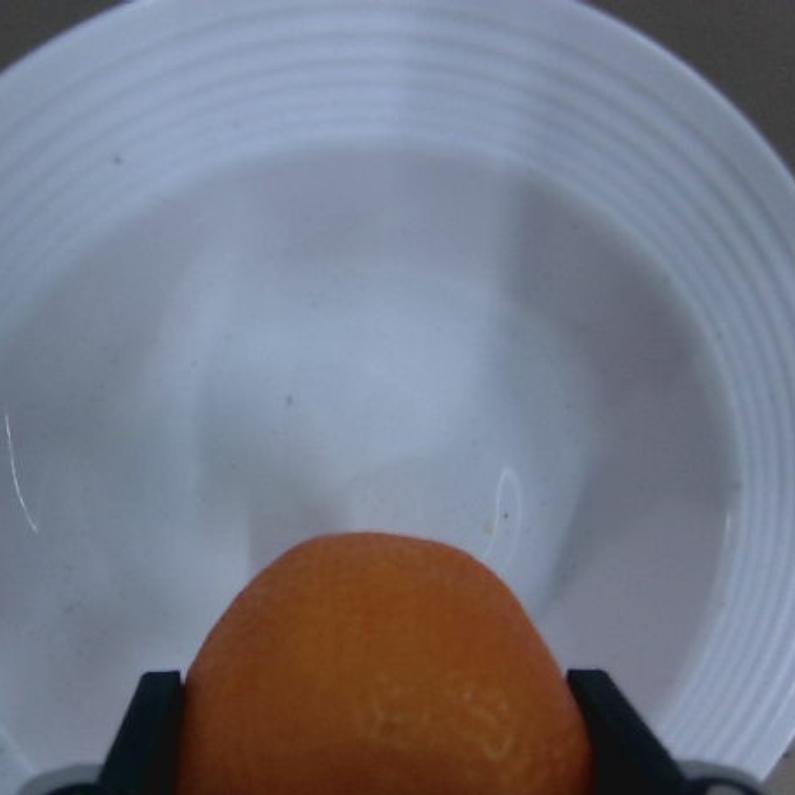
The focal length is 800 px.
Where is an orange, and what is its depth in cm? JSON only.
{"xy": [376, 688], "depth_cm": 11.7}
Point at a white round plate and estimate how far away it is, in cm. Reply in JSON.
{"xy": [245, 277], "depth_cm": 15.8}
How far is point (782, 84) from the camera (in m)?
0.180
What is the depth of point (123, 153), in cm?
13.8
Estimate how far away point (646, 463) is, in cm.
17.9
